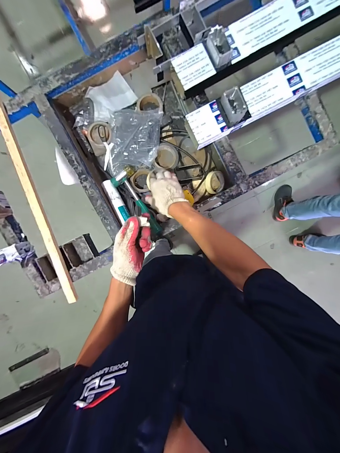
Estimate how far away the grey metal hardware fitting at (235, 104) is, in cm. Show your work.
Edges: (227, 90), (240, 123)
Real size parallel to the image plane: about 10.7 cm
Size in the image = sqrt((240 - 227)^2 + (123 - 90)^2) = 35 px
Focal length: about 170 px
Distance from the camera = focal length * real size / size in the image = 170 * 10.7 / 35 = 52.0 cm
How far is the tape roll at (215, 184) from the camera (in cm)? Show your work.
Edges: (214, 170), (214, 194)
Real size parallel to the image plane: about 9.4 cm
Size in the image = 194 - 170 = 24 px
Distance from the camera = focal length * real size / size in the image = 170 * 9.4 / 24 = 66.6 cm
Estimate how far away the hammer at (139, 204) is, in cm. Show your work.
Edges: (118, 174), (162, 233)
Real size parallel to the image plane: about 27.1 cm
Size in the image = sqrt((162 - 118)^2 + (233 - 174)^2) = 74 px
Distance from the camera = focal length * real size / size in the image = 170 * 27.1 / 74 = 62.3 cm
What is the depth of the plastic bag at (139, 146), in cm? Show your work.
Edges: (114, 111), (114, 176)
Real size parallel to the image plane: about 24.4 cm
Size in the image = 176 - 111 = 65 px
Distance from the camera = focal length * real size / size in the image = 170 * 24.4 / 65 = 63.8 cm
